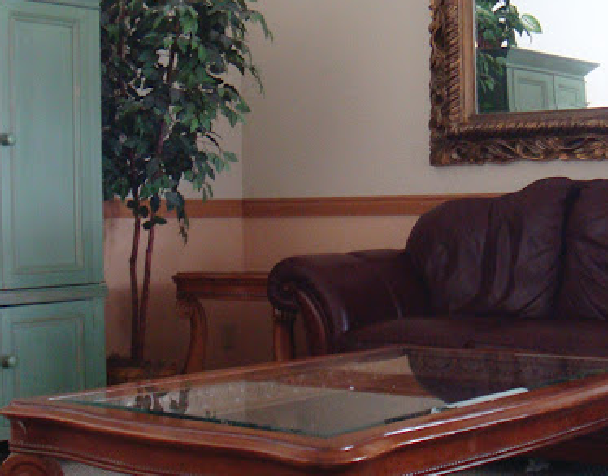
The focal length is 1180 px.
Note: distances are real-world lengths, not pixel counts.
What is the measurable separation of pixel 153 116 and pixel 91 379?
942mm

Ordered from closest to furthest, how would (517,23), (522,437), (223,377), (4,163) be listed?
(522,437), (223,377), (4,163), (517,23)

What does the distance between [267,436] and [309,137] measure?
10.6 ft

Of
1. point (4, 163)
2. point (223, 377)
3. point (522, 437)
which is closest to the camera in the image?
point (522, 437)

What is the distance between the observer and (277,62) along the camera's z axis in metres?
4.98

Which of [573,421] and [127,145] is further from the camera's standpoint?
[127,145]

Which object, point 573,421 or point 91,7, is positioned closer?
point 573,421

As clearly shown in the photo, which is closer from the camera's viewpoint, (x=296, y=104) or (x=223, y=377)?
(x=223, y=377)

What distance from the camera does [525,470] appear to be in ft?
11.5

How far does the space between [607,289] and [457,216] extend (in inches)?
24.7

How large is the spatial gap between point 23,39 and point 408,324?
1.48 meters

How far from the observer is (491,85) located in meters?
4.30

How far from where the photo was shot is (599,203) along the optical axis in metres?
3.78

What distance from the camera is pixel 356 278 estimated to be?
3804mm

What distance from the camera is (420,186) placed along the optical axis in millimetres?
4527

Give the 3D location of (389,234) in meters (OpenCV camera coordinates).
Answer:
(0.34, -0.01, 4.63)

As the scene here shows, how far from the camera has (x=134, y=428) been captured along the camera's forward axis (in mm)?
1865

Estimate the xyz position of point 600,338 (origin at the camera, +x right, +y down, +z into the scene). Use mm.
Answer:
(812, 275, 3240)

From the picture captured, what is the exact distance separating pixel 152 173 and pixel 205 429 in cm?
235

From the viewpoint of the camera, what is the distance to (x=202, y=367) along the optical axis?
4450mm

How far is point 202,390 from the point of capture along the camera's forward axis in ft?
7.36

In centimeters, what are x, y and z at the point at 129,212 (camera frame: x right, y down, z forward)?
(-68, -10, 457)

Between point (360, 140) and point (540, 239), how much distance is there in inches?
43.3
